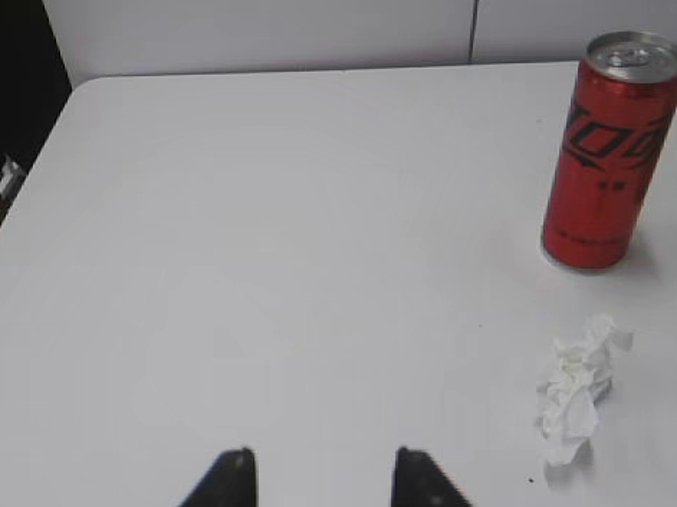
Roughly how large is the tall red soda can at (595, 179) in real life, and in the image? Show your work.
True size ≈ 14.4 cm
Opposite edges: (565, 266), (647, 31)
Size in the image = √((647 − 565)² + (266 − 31)²) = 249 px
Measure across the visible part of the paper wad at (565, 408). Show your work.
True size ≈ 8.5 cm
Opposite edges: (545, 459), (602, 316)
Size in the image = √((602 − 545)² + (459 − 316)²) = 154 px
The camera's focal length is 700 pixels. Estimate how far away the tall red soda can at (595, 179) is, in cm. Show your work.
Distance from the camera = focal length × true size ÷ size in the image = 700 × 14.4 ÷ 249 = 40.5 cm
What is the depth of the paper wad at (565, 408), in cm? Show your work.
Distance from the camera = focal length × true size ÷ size in the image = 700 × 8.5 ÷ 154 = 38.6 cm
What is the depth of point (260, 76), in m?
0.673
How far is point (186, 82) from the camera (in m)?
0.679
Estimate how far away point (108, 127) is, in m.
0.635
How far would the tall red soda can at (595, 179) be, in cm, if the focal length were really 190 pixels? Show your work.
Distance from the camera = focal length × true size ÷ size in the image = 190 × 14.4 ÷ 249 = 11.0 cm
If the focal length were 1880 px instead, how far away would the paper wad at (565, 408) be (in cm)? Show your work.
Distance from the camera = focal length × true size ÷ size in the image = 1880 × 8.5 ÷ 154 = 103.8 cm
